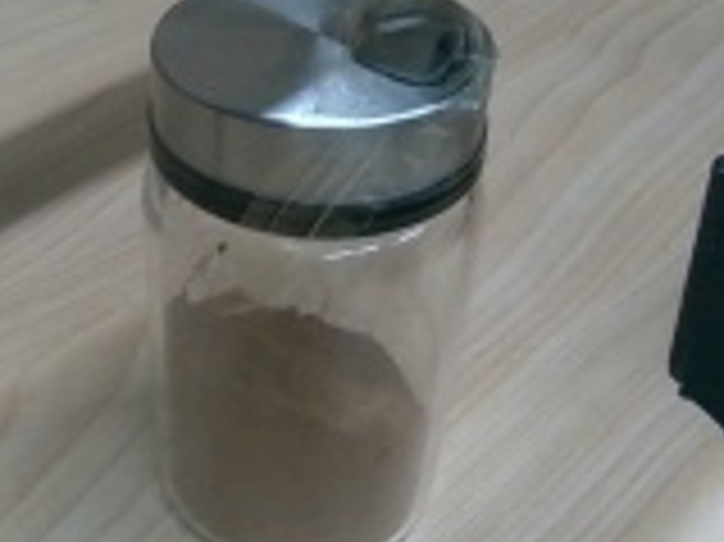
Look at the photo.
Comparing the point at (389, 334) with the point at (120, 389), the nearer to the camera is the point at (389, 334).
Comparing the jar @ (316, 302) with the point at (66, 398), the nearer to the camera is the jar @ (316, 302).
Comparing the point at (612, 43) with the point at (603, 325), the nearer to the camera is the point at (603, 325).
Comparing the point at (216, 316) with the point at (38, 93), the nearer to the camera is the point at (216, 316).
